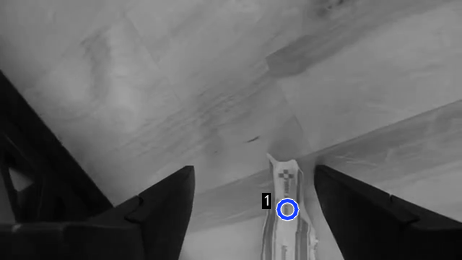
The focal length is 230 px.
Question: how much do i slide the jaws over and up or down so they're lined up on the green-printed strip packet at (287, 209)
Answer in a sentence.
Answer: Move the gripper 1.6 cm to the right and 1.7 cm down.

